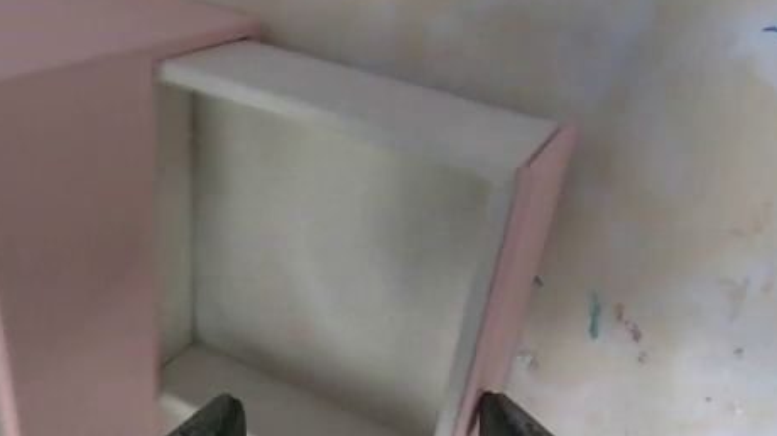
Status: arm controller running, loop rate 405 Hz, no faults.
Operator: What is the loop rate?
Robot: 405 Hz
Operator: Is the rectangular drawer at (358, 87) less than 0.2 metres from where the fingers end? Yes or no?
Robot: Yes
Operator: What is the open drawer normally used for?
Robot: Storing small items
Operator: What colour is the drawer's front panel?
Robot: Pink
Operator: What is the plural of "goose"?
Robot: Geese
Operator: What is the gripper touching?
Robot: One gripper finger appears to be touching the drawer's front panel.
